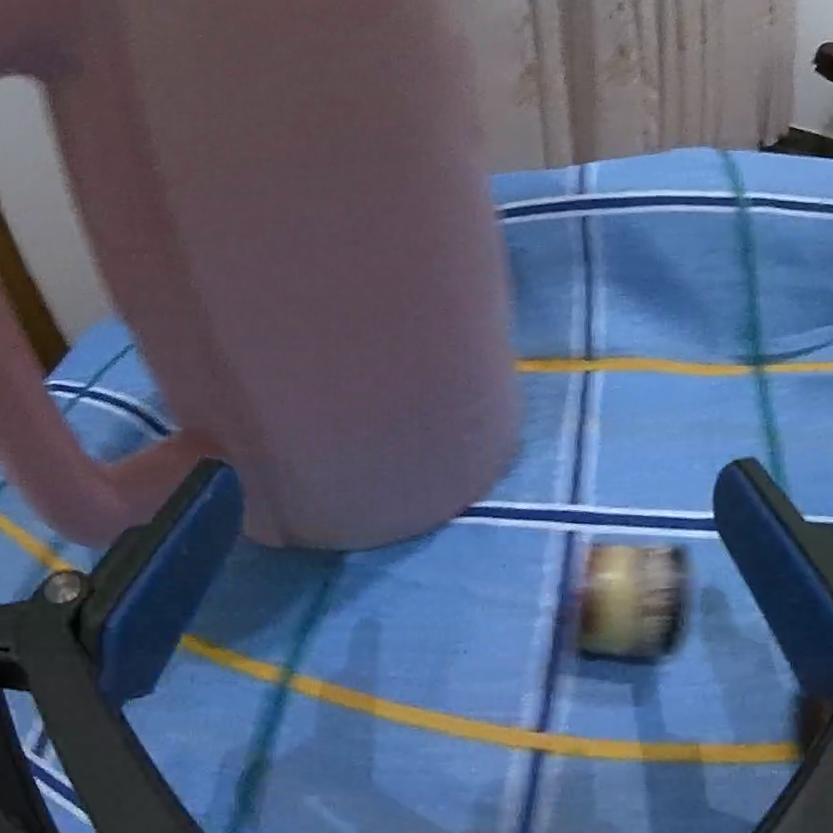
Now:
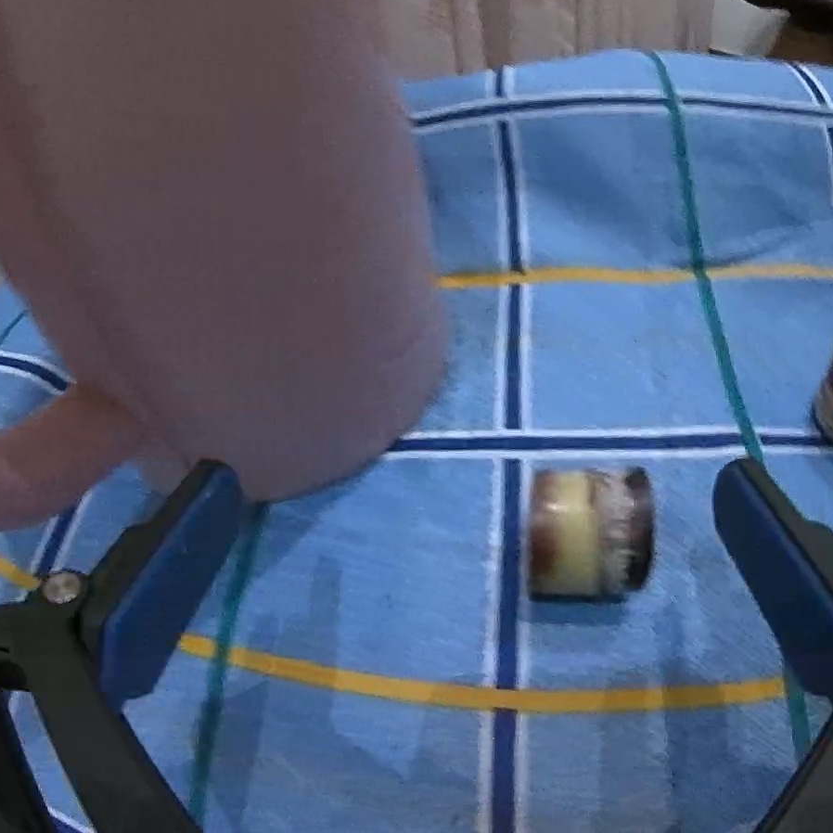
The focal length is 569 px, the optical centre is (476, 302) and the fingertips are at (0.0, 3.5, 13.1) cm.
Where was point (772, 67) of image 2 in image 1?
out of view
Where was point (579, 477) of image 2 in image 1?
[627, 549]
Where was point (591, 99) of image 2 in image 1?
[665, 198]
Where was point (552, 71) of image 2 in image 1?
[631, 169]
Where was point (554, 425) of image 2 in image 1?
[611, 503]
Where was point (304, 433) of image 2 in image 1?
[385, 493]
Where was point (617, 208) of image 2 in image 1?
[684, 303]
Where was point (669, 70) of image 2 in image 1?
[739, 170]
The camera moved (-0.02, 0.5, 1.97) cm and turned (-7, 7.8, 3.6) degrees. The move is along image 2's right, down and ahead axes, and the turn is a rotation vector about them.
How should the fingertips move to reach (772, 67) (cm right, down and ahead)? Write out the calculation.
Same point in image 1: out of view, so can't triangulate
Estimated depth ≈ 24.1 cm
Right of the camera ≈ 15.0 cm
Down from the camera ≈ -11.9 cm
From the fingertips = (right, down, depth) - fingertips = (15.0, -11.9, 24.1) - (0.0, 3.5, 13.1) = (15.0, -15.4, 11.0) cm
Would closing now pinch that exact spot? no
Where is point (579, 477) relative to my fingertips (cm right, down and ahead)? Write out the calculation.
Same point in image 1: (627, 549)
Lens distortion: too large to triangulate
Estimated depth ≈ 13.2 cm
Right of the camera ≈ 2.5 cm
Down from the camera ≈ 4.2 cm
From the fingertips = (right, down, depth) - fingertips = (2.5, 4.2, 13.2) - (0.0, 3.5, 13.1) = (2.5, 0.7, 0.1) cm
Would closing now pinch that exact spot? maybe
